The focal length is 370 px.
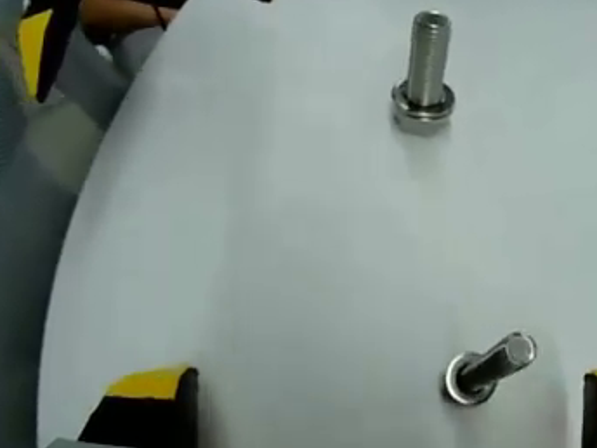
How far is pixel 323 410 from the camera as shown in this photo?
0.13 m

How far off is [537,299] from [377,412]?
84mm

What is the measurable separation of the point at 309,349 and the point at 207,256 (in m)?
0.07

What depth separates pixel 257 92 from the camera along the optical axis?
24.1 centimetres

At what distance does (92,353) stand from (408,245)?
6.48 inches

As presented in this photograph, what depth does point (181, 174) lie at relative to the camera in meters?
0.21

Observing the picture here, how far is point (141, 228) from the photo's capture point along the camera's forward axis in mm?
193

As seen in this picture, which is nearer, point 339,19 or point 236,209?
point 236,209

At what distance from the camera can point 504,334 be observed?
12.9 cm

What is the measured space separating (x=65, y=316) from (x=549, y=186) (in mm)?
274

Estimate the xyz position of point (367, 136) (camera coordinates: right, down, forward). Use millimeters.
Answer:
(38, -49, 201)

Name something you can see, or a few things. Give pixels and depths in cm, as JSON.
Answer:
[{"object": "small bolt", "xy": [488, 368], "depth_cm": 8.9}, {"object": "large bolt", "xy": [424, 70], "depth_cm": 16.6}]

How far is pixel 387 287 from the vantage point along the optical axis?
15.1cm

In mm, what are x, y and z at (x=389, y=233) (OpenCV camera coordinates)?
(41, 4, 165)

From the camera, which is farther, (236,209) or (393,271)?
(236,209)

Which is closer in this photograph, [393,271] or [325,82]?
[393,271]

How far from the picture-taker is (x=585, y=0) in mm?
294

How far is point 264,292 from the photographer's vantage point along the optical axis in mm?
160
